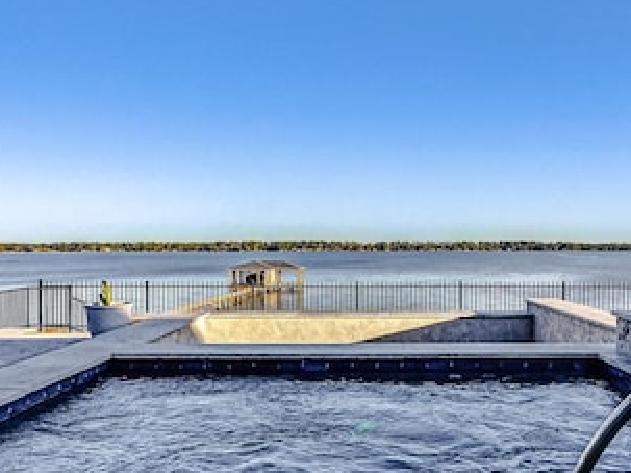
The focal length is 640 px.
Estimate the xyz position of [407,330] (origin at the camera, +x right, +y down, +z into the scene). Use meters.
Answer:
(2.32, 2.38, 15.74)

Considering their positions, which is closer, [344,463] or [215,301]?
[344,463]

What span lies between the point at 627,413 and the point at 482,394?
3919 mm

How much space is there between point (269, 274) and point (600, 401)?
1913cm

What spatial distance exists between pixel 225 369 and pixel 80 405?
2.40 metres

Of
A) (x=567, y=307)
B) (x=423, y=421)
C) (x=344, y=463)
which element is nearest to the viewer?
(x=344, y=463)

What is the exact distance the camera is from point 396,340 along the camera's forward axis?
15711 mm

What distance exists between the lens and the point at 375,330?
15792 millimetres

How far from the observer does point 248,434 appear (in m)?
7.10

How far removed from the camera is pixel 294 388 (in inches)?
365

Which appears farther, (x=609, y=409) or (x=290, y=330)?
(x=290, y=330)

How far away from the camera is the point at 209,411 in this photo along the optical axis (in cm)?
809

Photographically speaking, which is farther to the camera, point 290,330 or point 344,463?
point 290,330

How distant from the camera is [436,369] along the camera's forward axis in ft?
32.4

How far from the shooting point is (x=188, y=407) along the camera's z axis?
27.3 feet

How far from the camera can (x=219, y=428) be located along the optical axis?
737 centimetres

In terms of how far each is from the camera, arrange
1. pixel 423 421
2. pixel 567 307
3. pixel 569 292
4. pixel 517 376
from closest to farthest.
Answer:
pixel 423 421 < pixel 517 376 < pixel 567 307 < pixel 569 292

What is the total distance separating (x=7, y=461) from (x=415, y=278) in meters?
69.0

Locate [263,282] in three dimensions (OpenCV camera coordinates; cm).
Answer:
(-192, 186, 2499)

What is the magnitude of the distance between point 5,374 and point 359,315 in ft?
28.1

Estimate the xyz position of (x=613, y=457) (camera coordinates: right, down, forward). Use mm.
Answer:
(2968, 2208, 6044)

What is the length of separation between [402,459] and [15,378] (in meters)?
5.43

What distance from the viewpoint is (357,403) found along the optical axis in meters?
8.46
